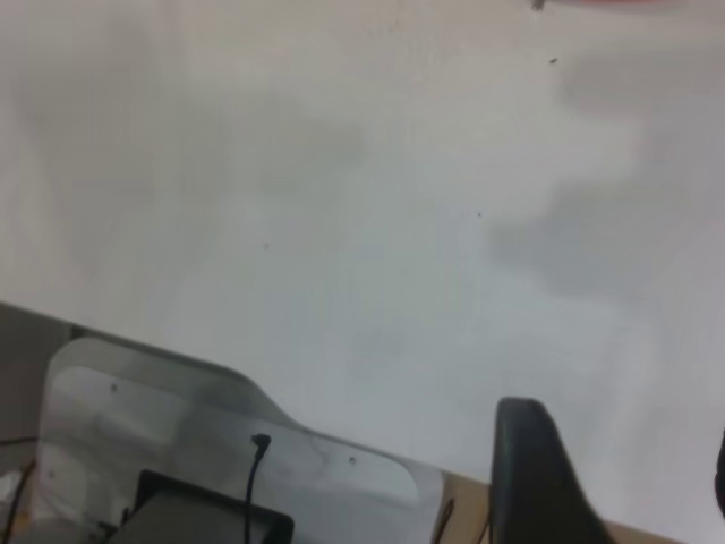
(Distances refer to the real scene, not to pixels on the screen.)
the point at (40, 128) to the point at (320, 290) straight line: 7.8 in.
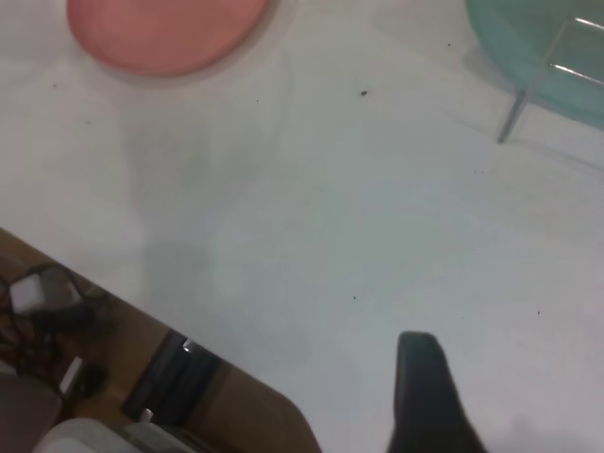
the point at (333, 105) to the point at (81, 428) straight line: 22.1 in.
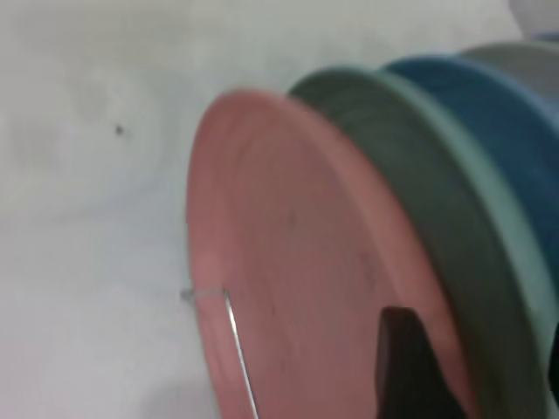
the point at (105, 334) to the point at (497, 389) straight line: 9.0 in.
